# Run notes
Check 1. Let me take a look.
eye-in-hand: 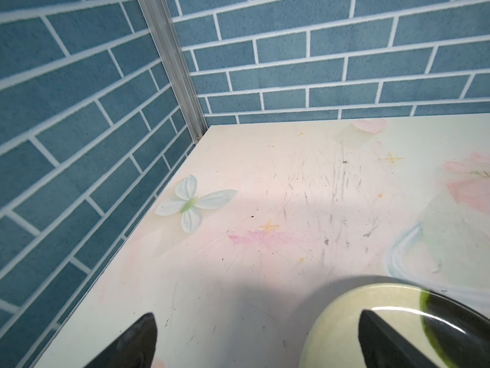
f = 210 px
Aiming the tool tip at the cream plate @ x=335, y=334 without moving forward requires 6.4 cm right and 7.3 cm down.
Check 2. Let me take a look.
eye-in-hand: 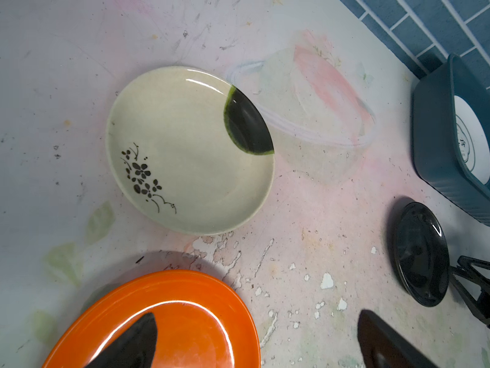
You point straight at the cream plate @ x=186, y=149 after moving 6.6 cm left and 3.9 cm up.
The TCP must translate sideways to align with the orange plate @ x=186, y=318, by 5.6 cm left.
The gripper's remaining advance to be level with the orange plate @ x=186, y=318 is 5.1 cm.
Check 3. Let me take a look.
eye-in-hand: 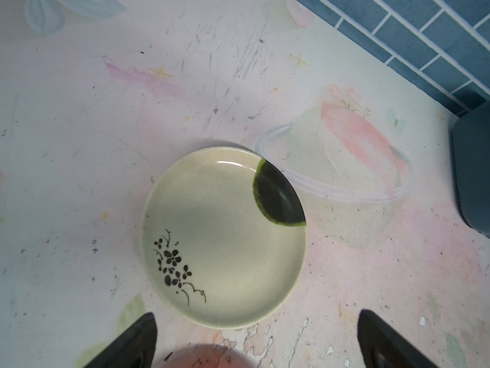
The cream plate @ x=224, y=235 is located 11.3 cm from the end effector's fingertips.
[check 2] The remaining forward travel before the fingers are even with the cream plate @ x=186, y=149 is 14.2 cm.
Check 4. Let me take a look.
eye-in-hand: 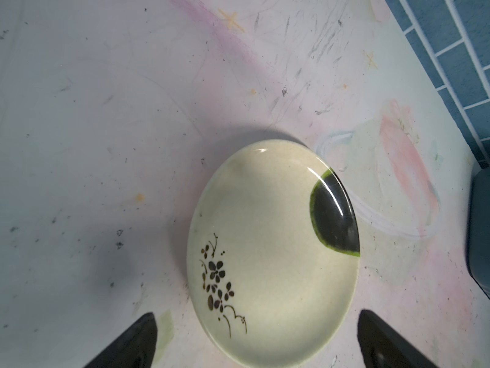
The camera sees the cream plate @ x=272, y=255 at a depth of 16.3 cm.
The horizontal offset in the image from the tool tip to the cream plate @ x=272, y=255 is 1.5 cm right.
